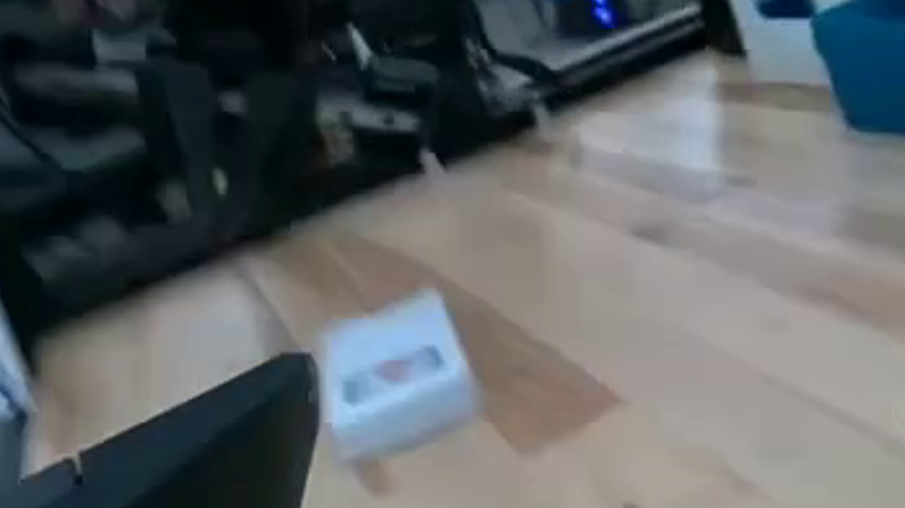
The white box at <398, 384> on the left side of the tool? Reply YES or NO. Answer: YES.
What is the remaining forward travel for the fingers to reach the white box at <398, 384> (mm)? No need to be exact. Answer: 212
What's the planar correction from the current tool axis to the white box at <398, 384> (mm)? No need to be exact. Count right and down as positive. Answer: (-69, 119)
